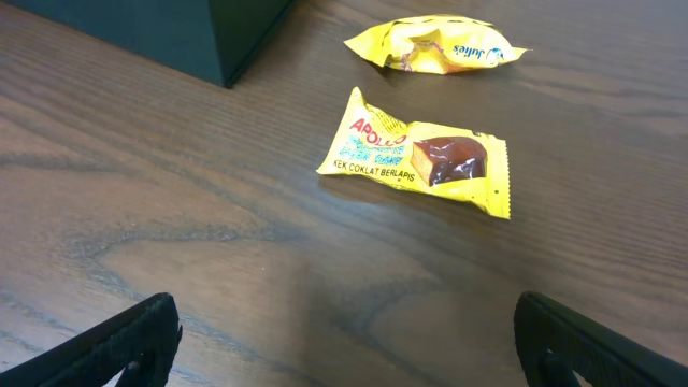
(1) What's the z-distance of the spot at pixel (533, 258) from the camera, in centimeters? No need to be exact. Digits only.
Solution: 20
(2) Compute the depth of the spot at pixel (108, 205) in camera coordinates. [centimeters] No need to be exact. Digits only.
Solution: 18
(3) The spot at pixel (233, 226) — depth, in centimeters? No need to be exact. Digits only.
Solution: 19
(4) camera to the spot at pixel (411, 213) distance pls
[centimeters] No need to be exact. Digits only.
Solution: 20
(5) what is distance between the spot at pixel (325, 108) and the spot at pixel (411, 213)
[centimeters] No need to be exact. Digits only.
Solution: 9
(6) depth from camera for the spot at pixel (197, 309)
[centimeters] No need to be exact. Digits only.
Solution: 16
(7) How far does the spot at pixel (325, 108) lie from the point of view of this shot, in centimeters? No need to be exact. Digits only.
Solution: 23
